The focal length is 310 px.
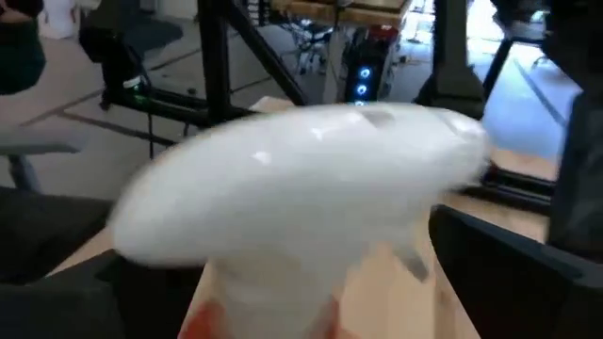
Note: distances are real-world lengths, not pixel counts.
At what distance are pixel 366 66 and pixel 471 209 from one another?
1975mm

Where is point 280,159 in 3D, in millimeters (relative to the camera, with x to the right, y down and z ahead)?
(-4, -2, 61)

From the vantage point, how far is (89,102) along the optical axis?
2126 millimetres

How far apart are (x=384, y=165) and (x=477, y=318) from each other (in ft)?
0.180

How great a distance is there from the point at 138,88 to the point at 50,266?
40.9 centimetres

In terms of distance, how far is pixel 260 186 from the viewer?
61 millimetres

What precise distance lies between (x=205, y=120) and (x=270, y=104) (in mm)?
159

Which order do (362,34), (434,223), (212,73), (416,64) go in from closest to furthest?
(434,223) → (212,73) → (362,34) → (416,64)

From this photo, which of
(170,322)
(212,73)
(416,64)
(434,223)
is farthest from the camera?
(416,64)

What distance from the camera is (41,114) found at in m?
1.934

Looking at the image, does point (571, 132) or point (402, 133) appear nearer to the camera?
point (402, 133)

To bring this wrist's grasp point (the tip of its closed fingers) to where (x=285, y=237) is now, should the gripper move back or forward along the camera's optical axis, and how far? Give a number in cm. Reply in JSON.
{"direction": "back", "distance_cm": 4.0}

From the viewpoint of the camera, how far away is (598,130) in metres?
0.159

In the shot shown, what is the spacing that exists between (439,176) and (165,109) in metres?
0.616

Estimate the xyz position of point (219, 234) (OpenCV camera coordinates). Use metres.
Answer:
(-0.017, 0.013, 0.064)

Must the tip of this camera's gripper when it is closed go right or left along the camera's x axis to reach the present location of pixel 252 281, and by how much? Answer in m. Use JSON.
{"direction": "left", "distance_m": 0.023}

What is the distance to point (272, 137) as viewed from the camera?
6.2 centimetres

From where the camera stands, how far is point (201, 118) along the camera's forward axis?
0.574 m

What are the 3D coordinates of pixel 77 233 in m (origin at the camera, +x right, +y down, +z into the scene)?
(-0.266, 0.076, 0.364)

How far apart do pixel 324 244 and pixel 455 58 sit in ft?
1.389

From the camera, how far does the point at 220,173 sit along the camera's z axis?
0.061 meters

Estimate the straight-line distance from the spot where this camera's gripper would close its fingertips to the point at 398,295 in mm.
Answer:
263

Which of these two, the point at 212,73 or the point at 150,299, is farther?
the point at 212,73

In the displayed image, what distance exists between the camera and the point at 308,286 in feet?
0.267

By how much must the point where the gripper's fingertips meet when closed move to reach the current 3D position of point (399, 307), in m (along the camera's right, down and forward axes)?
(0.093, 0.124, 0.206)

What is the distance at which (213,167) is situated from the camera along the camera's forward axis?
0.061 meters

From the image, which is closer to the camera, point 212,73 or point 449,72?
point 449,72
